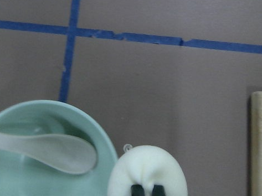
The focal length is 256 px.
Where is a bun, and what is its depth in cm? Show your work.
Pixel: (148, 170)
Edges: (112, 170), (182, 170)
Span in pixels = 182 - 112 = 70 px
Actual span: about 4.7 cm
Depth = focal length * actual span / span in pixels = 256 * 4.7 / 70 = 17.2 cm
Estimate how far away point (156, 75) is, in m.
0.287
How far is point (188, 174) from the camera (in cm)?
26.9
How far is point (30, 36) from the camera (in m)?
0.296
